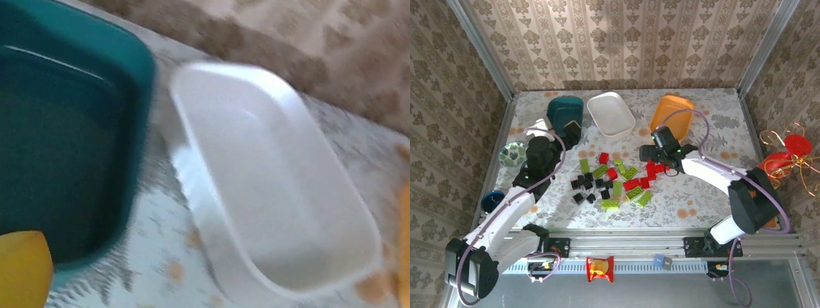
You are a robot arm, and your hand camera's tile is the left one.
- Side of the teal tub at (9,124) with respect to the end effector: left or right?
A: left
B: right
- A
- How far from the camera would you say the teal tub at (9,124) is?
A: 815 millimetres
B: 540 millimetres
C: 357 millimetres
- C
